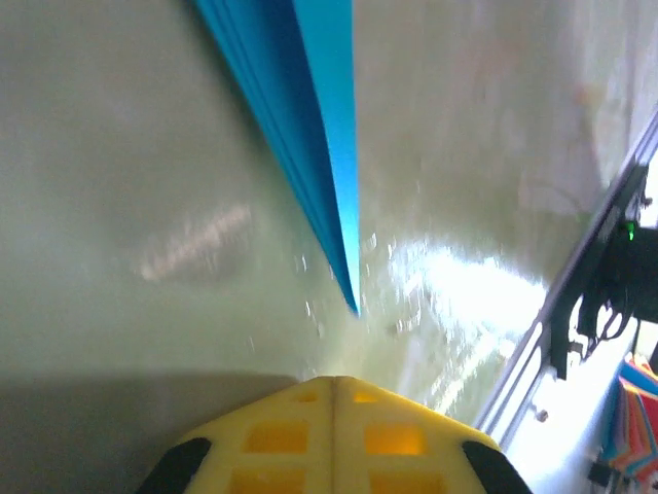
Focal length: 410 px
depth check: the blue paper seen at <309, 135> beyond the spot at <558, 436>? No.
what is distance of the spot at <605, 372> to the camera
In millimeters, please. 484mm.
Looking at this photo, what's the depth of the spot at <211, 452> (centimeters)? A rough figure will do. 6cm.
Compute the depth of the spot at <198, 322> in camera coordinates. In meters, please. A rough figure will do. 0.07m.
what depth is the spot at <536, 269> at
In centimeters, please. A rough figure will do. 20cm.
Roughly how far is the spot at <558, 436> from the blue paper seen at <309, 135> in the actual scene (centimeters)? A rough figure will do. 41cm.
